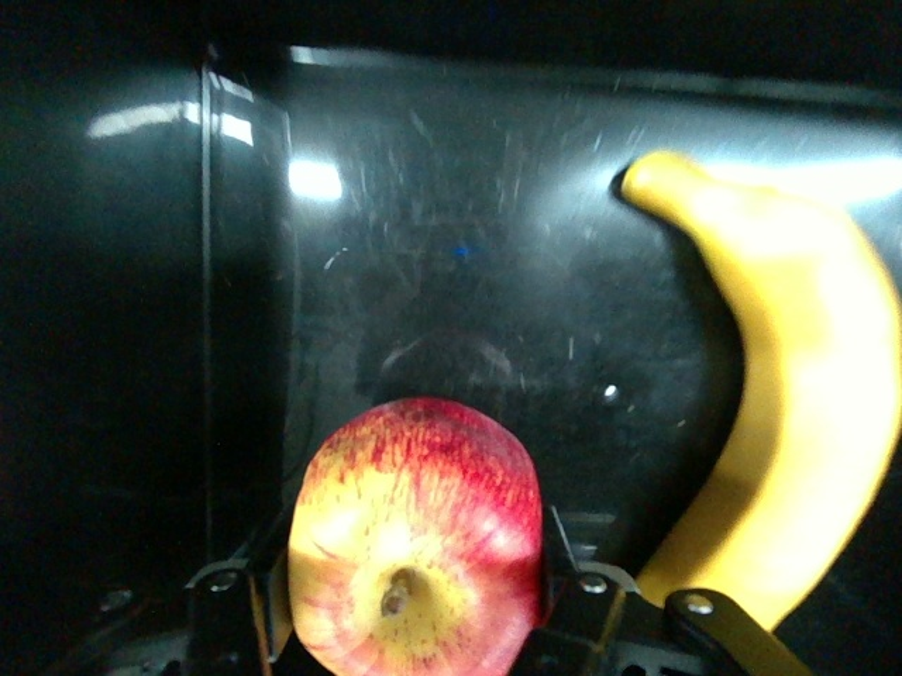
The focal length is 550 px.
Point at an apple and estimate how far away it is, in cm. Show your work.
Pixel: (416, 530)
Edge pixels: (289, 536), (541, 536)
Apparent size = 541 − 289 = 252 px
Physical size ≈ 5.9 cm
Depth = focal length × physical size ÷ apparent size = 550 × 5.9 ÷ 252 = 12.9 cm
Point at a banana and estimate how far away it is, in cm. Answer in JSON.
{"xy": [805, 409], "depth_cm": 15.5}
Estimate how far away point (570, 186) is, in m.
0.182
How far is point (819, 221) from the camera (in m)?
0.150
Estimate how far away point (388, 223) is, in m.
0.188
